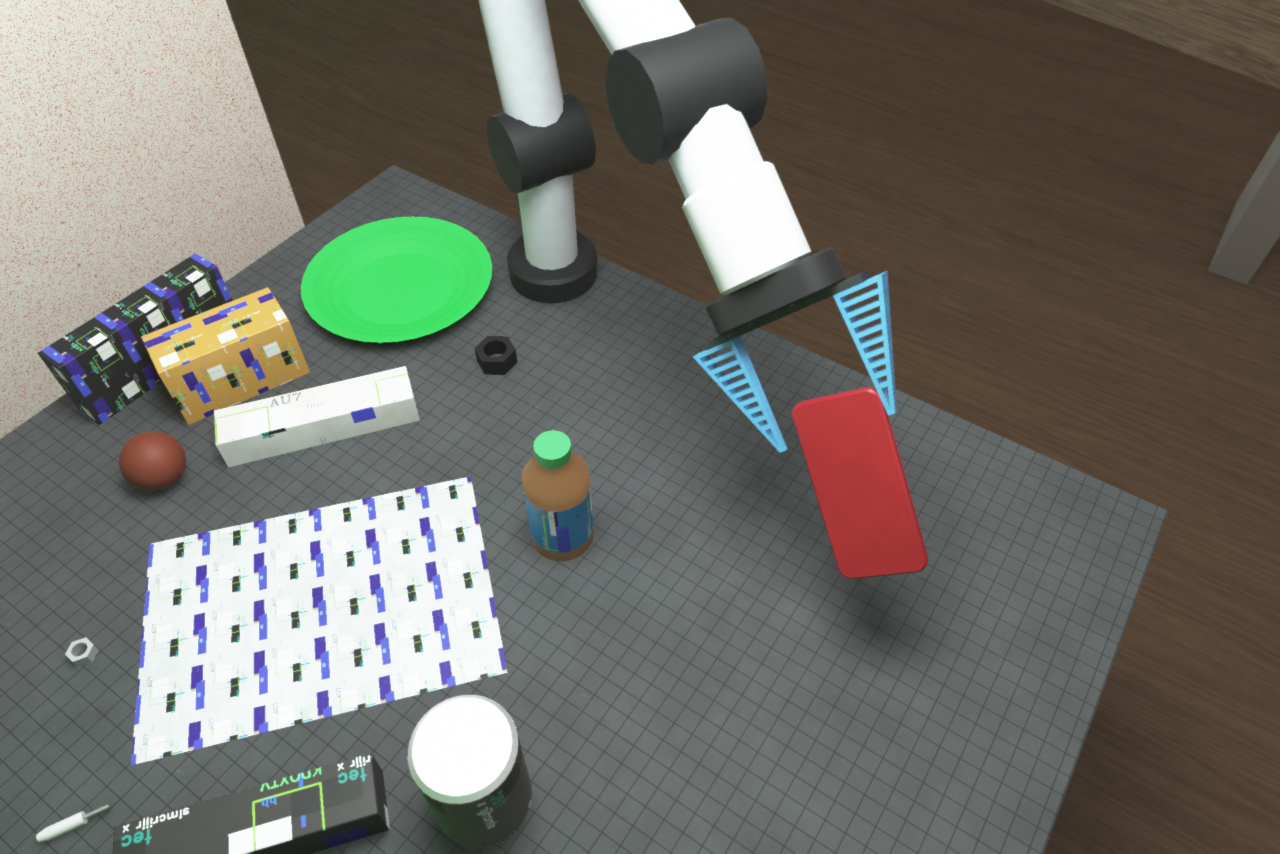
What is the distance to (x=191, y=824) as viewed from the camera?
2.119ft

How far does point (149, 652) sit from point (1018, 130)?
2395 mm

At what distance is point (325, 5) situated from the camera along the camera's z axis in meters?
2.874

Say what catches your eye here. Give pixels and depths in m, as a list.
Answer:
- bottle (558, 498): 0.757 m

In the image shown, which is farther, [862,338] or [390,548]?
[390,548]

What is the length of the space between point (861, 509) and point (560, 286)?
0.487 metres

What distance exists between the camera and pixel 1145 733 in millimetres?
1393

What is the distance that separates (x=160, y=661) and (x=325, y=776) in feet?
0.685

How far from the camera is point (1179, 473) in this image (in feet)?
5.600

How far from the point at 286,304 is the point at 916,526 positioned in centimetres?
75.1

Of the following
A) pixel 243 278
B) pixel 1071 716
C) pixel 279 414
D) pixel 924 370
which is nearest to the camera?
pixel 1071 716

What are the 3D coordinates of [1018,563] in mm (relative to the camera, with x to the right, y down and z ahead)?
(344, 124, 829)

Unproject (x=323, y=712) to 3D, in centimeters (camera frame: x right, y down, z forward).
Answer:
(-25.7, 23.1, 74.0)

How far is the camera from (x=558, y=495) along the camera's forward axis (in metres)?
0.756

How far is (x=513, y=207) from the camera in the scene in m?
2.219

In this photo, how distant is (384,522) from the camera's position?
33.73 inches

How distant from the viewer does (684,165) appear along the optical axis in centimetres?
63.3

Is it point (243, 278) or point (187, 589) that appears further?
point (243, 278)
